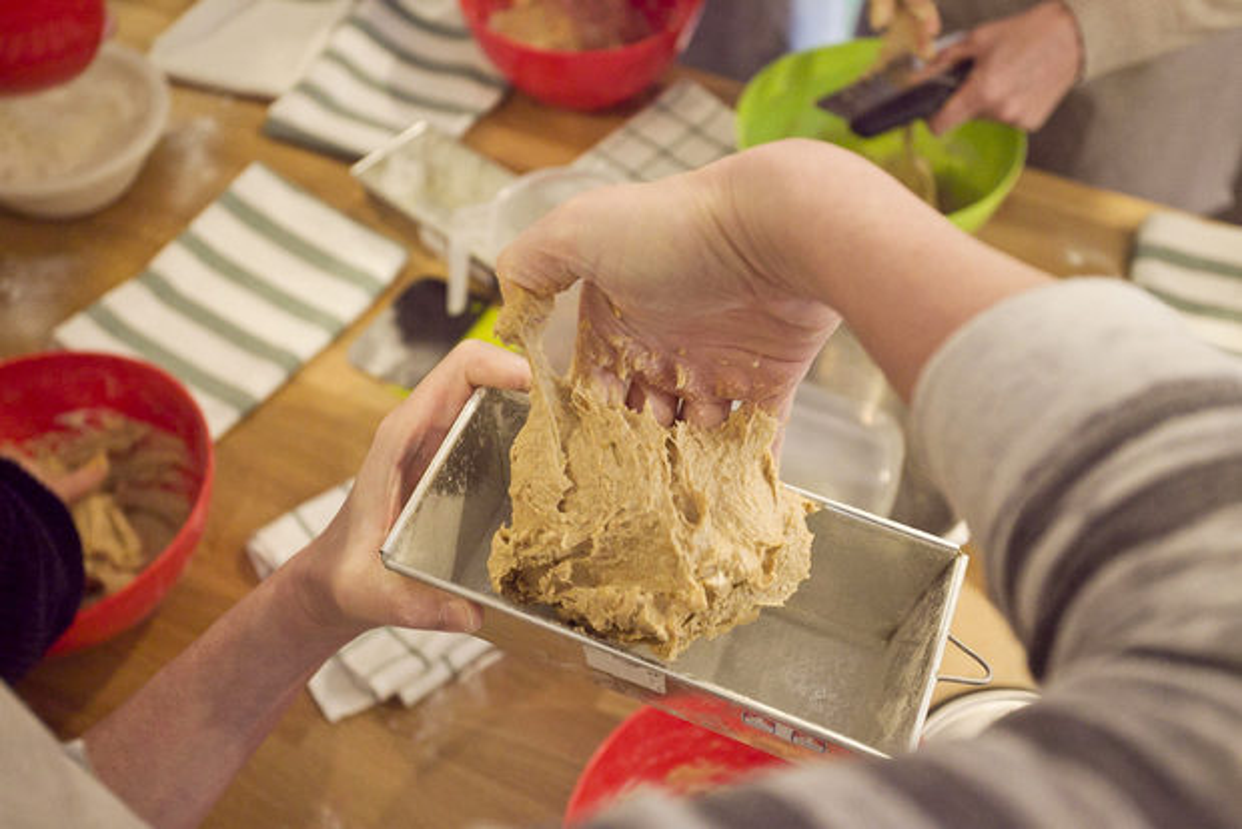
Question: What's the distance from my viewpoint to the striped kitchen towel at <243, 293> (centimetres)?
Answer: 89.3

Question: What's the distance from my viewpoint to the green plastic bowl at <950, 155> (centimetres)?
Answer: 94.6

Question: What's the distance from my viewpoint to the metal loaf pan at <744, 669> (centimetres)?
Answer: 63.1

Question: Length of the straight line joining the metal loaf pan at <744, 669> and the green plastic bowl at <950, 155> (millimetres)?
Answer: 521

